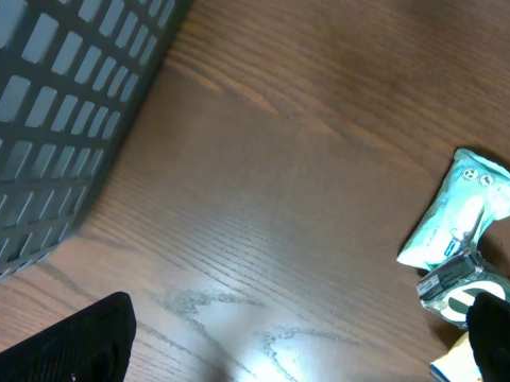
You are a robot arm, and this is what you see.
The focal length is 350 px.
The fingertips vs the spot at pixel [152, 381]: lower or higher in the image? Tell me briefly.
The fingertips are higher in the image.
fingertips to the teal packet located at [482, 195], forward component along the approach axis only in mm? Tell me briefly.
Still 207 mm.
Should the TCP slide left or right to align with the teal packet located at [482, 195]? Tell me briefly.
Right.
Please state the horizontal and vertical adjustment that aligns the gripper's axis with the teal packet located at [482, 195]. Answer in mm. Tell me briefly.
Move 168 mm to the right and 67 mm down.
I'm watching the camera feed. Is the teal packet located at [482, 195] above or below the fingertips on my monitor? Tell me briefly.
In the picture, the teal packet located at [482, 195] is above the fingertips.
